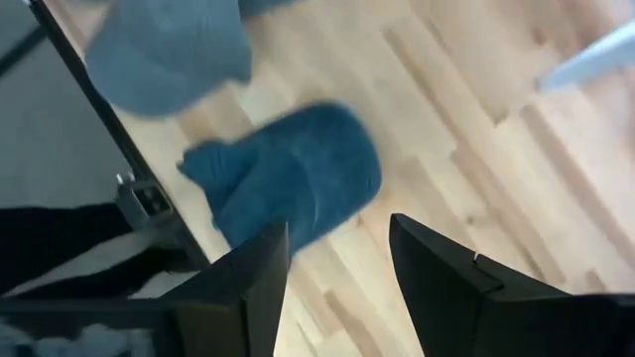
Question: how far is the dark blue beanie at x=299, y=183 from the point at x=146, y=42 in real life
Report lengths in inches.
Answer: 8.7 in

Question: I'm wondering how far the point at x=205, y=42 is from the point at x=441, y=16. Report lengths in inches.
Answer: 9.8 in

Question: Let me know the depth of the point at x=558, y=213. Report lengths in inches.
Answer: 13.4 in

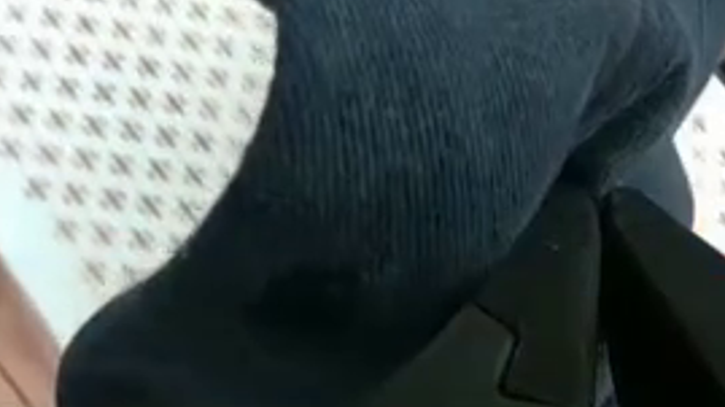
Question: how far is the point at x=179, y=106 from the point at x=195, y=52 in real life
Report lengths in inches.
Answer: 0.8 in

Question: I'm wondering how far the point at x=570, y=203 is from the point at x=381, y=190. Report lengths in inches.
Answer: 0.8 in

Question: Let me know the depth of the point at x=179, y=106. Report lengths in inches.
Answer: 12.8 in

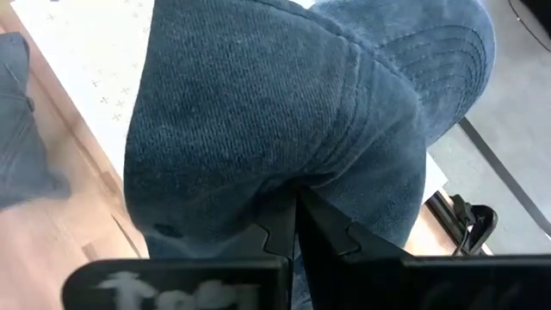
Question: how far is the point at x=526, y=136 from the blue hat at x=284, y=112 in real life
Report lengths in inches.
Answer: 84.7 in

Question: I'm wondering how far the point at x=122, y=72 is from the point at x=482, y=297. Report lengths in inches.
Answer: 10.6 in

Question: Let me know the depth of the blue hat at x=284, y=112. Report lengths in inches.
Answer: 3.5 in

